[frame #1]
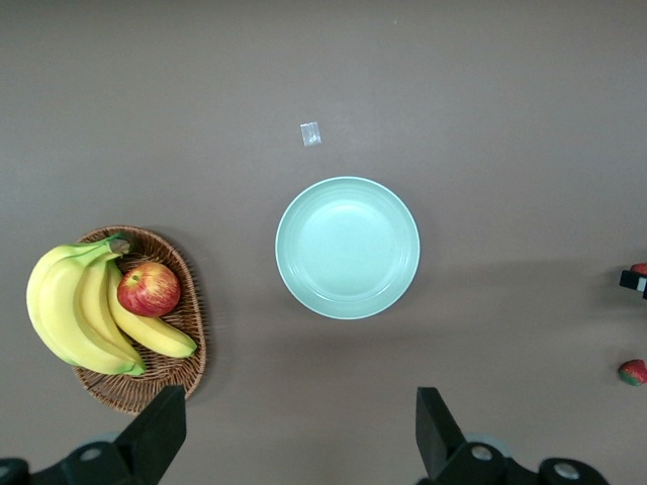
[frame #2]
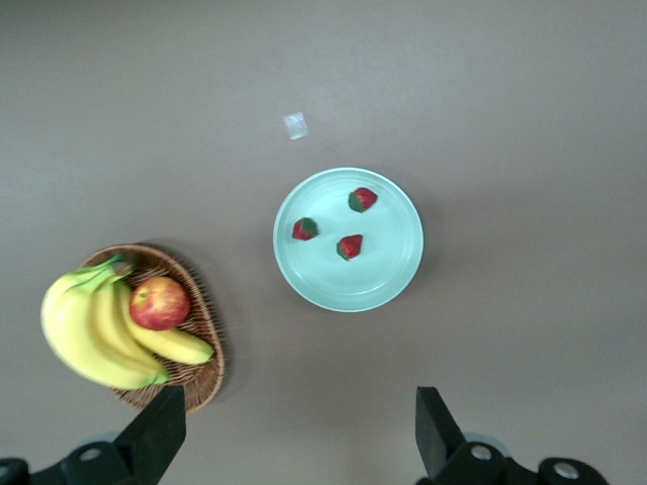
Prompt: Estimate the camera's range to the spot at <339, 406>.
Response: 0.614 m.

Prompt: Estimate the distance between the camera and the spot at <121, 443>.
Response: 0.114 m.

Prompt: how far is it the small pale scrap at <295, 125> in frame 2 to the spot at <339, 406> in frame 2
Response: 0.427 m.

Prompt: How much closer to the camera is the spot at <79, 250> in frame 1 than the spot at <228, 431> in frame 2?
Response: 0.147 m.

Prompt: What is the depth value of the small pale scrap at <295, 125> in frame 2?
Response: 0.515 m.

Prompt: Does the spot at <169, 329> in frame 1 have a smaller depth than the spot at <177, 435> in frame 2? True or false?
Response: False.

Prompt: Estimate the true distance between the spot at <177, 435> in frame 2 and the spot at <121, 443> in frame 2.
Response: 0.033 m.

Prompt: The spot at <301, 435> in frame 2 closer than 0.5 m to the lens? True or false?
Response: False.

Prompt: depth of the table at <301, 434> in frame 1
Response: 0.600 m.

